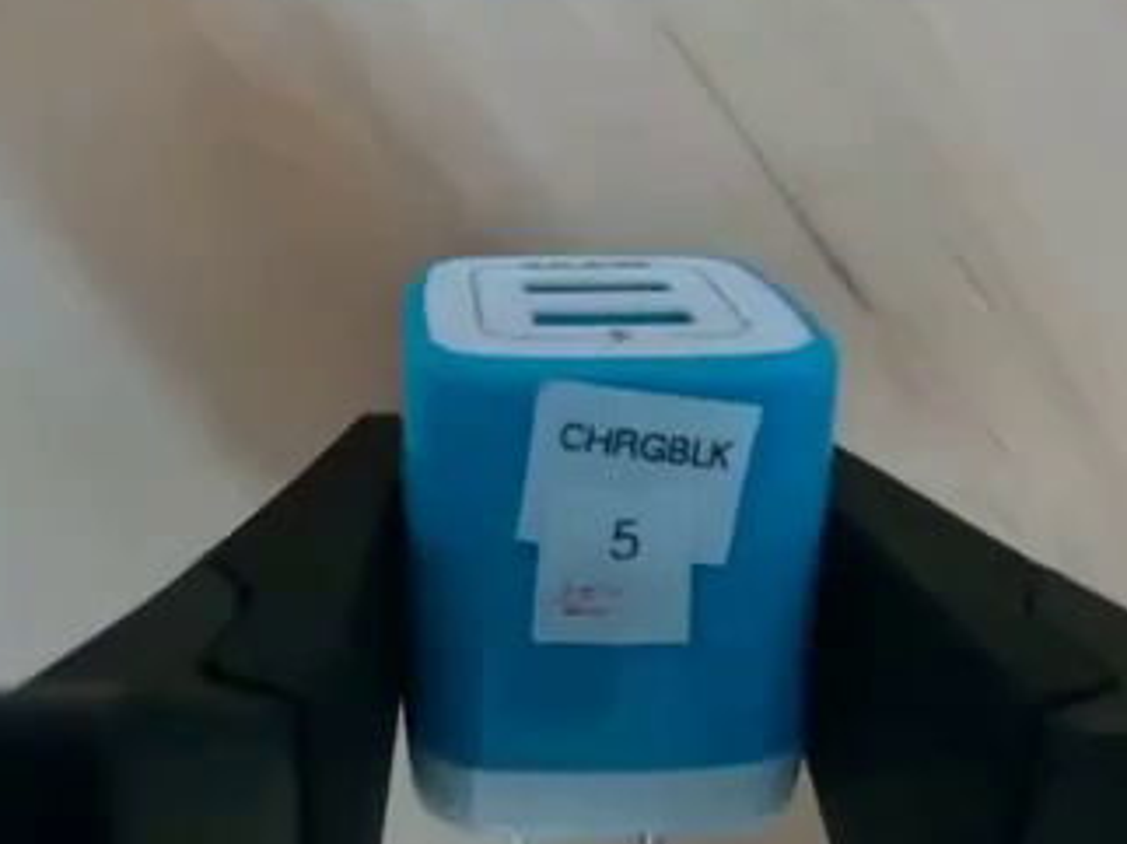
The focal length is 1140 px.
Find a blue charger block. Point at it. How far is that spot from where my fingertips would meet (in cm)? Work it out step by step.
Where the fingertips would meet: pixel (597, 469), depth ≈ 10.9 cm
Blue charger block: pixel (617, 376), depth ≈ 7.7 cm
Forward = object depth - fingertip depth = 7.7 - 10.9 = -3.2 cm
Right of the fingertips ≈ -0.2 cm
Down from the fingertips ≈ -1.2 cm
Distance = sqrt(forward^2 + right^2 + down^2) = sqrt((-3.2)^2 + (-0.2)^2 + (-1.2)^2) = 3.4 cm
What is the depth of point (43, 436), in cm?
12.5
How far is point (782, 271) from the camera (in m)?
0.130
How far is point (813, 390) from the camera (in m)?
0.079
